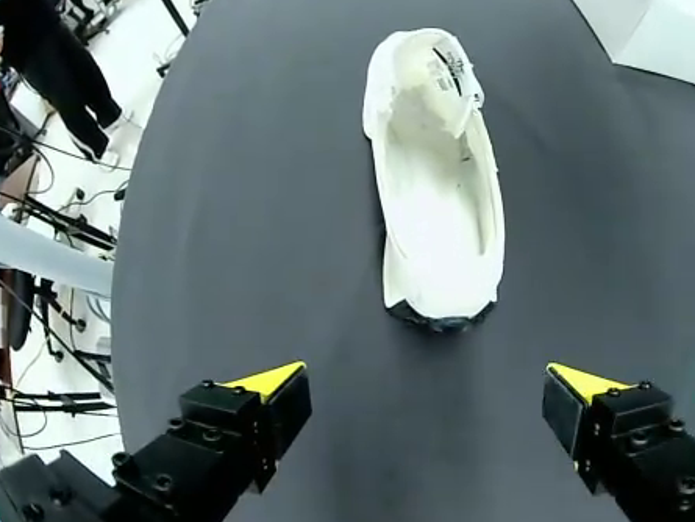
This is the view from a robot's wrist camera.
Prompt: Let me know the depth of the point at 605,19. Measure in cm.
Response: Approximately 25.5 cm.

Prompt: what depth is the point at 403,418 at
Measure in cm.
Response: The camera is 24.6 cm from the point at 403,418.

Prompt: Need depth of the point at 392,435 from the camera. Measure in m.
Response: Estimated at 0.244 m.

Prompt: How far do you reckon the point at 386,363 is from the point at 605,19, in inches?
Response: About 20.7 in apart.

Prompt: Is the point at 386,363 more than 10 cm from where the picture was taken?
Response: Yes.

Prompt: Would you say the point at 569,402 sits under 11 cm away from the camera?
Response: Yes.

